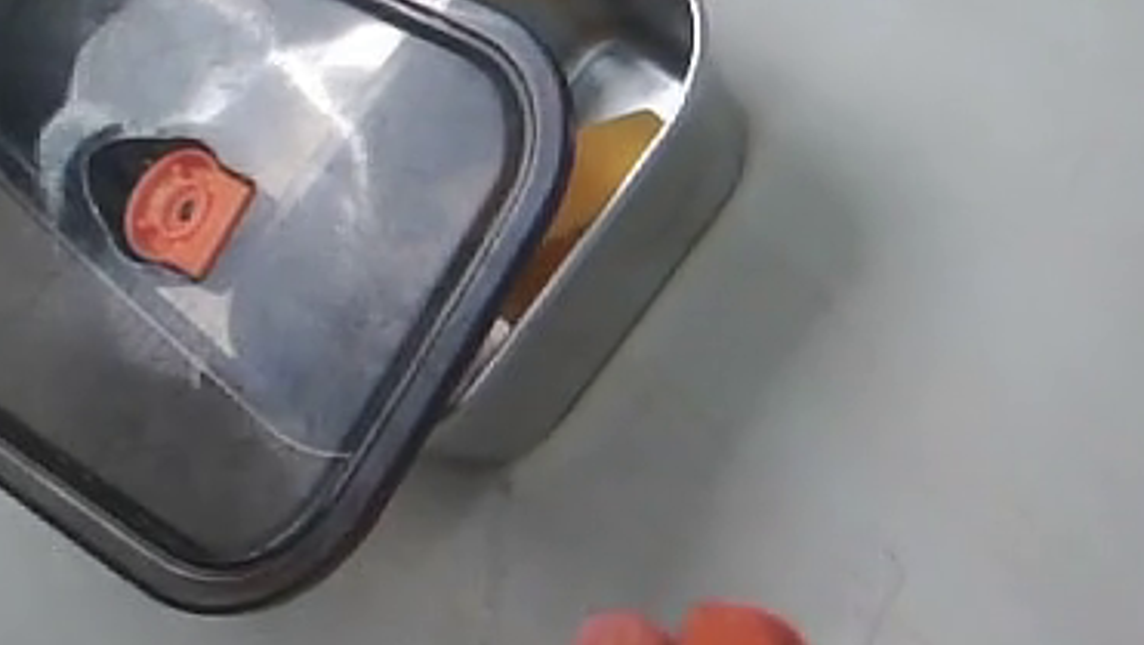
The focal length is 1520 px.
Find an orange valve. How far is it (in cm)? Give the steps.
Position in the image: (183, 208)
Edges: (156, 259), (212, 156)
Apparent size = √((212 − 156)² + (259 − 156)²) = 117 px
True size ≈ 2.8 cm
Distance = focal length × true size / apparent size = 1520 × 2.8 / 117 = 36.4 cm
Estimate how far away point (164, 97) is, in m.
0.373
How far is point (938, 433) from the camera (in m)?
0.376
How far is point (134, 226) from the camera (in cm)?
36.3
